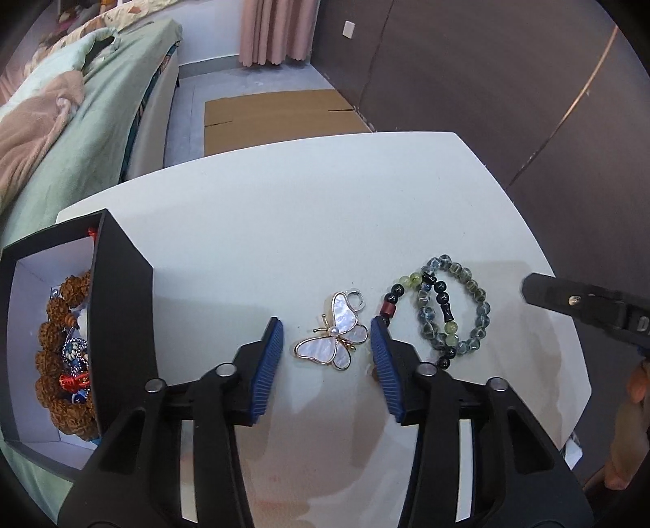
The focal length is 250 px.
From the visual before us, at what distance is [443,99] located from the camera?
58.4 centimetres

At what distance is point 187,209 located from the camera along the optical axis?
0.15m

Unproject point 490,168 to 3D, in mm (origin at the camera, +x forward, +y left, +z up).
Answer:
(530, -446, 246)

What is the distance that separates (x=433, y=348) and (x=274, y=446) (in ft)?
0.35

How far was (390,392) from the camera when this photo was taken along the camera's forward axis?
0.08 metres

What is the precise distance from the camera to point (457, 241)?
17.5cm

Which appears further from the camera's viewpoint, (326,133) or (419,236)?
(326,133)

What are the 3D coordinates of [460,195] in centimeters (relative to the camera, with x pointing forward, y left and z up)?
(20.0, -12.4, 6.0)

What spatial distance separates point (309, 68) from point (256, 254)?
165.0 cm

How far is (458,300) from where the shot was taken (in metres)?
0.15

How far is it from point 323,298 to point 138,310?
0.331 ft

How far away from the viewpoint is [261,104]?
0.95 meters

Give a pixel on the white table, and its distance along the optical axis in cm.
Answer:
(308, 227), 15.8 cm

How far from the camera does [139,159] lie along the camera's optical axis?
39.2cm

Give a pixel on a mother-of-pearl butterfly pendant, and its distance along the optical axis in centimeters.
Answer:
(334, 332), 13.0 centimeters

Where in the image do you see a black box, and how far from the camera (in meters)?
(121, 308), 0.081 meters

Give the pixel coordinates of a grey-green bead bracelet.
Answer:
(466,300)

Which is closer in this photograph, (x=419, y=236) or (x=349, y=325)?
(x=349, y=325)

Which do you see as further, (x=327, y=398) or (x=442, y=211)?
(x=442, y=211)

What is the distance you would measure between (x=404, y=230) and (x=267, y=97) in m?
1.17

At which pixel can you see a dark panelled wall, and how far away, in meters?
(487, 81), 0.420 meters

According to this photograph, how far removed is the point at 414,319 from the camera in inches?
5.60

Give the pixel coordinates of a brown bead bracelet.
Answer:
[50, 345]
